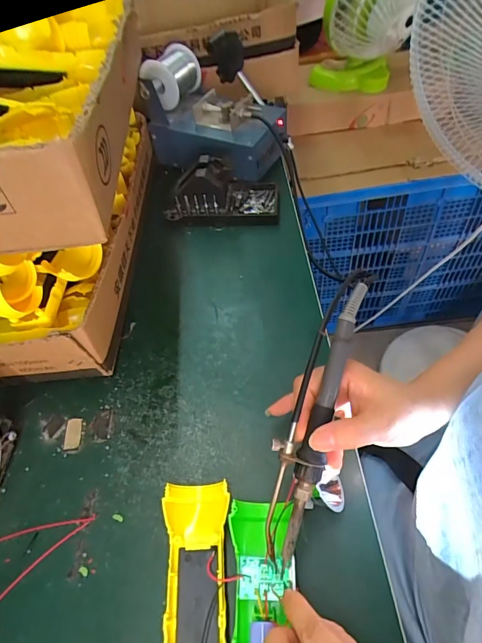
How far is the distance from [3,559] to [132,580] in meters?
0.109

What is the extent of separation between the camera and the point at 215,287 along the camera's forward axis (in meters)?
0.470

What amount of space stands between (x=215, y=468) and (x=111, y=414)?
11.9cm

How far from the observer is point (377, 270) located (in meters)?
1.045

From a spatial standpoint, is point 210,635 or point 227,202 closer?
point 210,635

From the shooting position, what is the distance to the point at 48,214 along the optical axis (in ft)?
0.814

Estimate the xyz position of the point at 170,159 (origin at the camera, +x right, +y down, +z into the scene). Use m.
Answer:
(-0.111, -0.256, 0.612)

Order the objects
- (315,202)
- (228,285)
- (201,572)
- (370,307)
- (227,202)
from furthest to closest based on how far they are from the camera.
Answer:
(370,307) → (315,202) → (227,202) → (228,285) → (201,572)

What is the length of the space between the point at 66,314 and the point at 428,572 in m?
0.376

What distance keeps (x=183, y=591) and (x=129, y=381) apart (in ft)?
0.641

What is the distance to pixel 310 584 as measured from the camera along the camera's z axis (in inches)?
11.14

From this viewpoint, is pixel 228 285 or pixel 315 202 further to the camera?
pixel 315 202

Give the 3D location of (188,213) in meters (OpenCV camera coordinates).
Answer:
(-0.072, -0.149, 0.534)

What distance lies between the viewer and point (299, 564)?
0.292m

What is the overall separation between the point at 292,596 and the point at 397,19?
1075mm

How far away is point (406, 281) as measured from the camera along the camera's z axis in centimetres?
108.9

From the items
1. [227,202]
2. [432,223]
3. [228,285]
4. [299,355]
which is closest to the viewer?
[299,355]

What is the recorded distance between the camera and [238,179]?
56.8 centimetres

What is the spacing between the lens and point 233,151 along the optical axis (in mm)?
529

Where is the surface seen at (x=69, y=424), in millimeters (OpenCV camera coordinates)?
(-168, 100, 377)

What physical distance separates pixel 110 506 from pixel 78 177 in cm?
26.4

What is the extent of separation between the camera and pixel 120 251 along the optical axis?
42.9 centimetres
